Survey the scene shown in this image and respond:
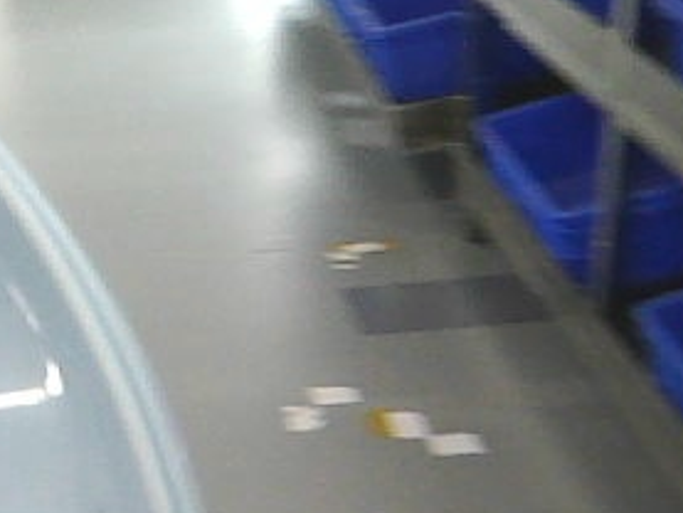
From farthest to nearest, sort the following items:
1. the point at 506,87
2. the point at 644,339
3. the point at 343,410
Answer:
the point at 506,87, the point at 343,410, the point at 644,339

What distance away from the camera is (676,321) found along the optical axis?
1638 mm

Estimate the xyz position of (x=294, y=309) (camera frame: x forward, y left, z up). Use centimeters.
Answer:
(222.0, 8.5, -9.6)

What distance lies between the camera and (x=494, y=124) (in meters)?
2.220

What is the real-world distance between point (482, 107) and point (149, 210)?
737mm

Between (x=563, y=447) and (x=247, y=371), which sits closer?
(x=563, y=447)

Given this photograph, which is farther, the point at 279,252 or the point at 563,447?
the point at 279,252

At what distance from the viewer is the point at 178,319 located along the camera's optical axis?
218.7 centimetres

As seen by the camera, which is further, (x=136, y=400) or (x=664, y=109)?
(x=664, y=109)

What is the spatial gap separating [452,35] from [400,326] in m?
0.638

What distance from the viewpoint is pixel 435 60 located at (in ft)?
8.123

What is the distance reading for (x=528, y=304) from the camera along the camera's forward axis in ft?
7.256

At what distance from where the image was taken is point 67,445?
5.48 inches

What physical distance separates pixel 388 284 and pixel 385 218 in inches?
11.14

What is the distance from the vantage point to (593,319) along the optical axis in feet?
6.030

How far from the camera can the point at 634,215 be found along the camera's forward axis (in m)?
1.788

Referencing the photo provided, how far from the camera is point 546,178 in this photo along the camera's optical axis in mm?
2238

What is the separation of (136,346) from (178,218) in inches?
96.97

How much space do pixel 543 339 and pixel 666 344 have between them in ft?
1.838

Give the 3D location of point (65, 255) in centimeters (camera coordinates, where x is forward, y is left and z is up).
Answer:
(13.3, 3.0, 0.0)

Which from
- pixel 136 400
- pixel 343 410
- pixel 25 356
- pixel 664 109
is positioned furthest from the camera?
pixel 343 410

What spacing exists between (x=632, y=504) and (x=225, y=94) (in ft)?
6.148

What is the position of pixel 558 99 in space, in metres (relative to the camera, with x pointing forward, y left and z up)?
(2.223, -0.376, 0.273)
